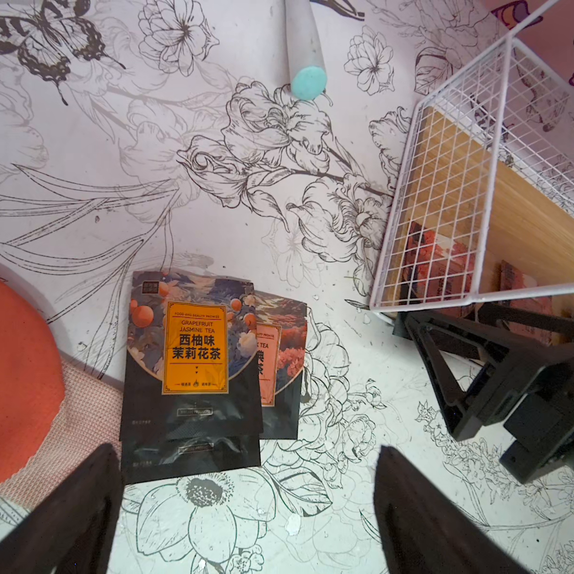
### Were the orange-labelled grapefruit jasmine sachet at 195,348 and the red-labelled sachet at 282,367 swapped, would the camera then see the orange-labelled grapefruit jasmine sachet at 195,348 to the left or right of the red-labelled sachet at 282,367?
Right.

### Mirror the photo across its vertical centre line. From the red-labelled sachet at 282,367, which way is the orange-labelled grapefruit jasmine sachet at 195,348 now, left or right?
Right.

